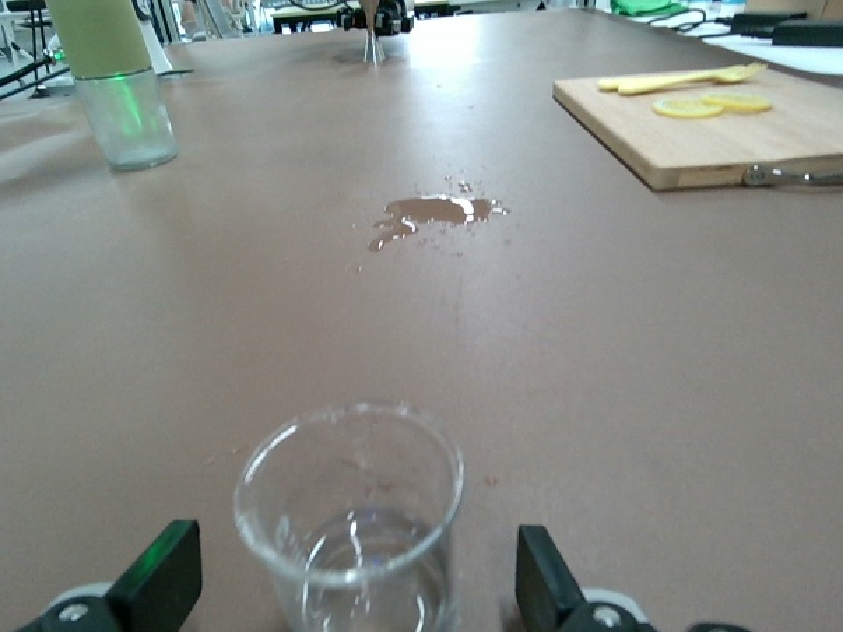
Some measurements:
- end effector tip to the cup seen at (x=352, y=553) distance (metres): 0.008
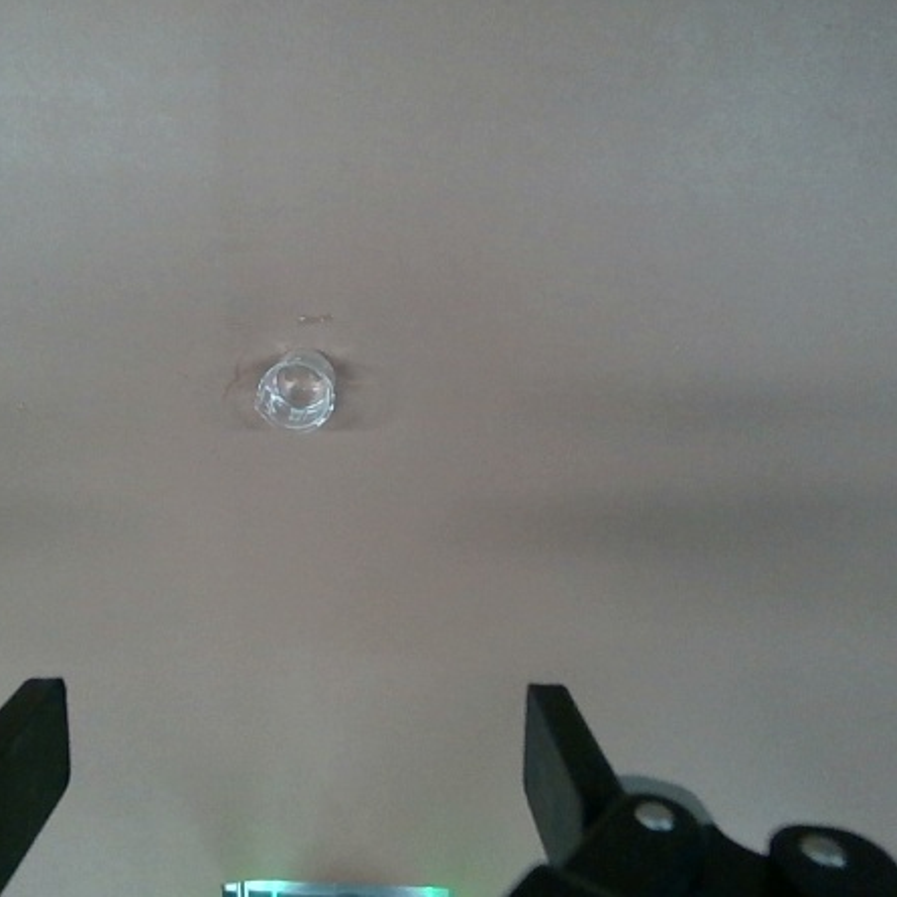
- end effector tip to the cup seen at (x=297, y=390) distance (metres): 0.404
